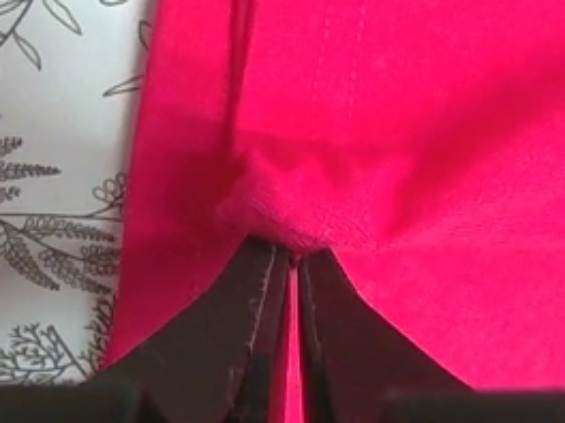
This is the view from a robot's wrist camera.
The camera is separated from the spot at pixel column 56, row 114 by 14 centimeters.
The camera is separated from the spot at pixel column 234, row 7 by 14 centimeters.
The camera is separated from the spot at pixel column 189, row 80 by 14 centimeters.
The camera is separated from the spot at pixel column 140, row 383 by 8 centimeters.
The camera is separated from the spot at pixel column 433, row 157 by 16 centimeters.
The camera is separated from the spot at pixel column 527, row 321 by 19 centimeters.
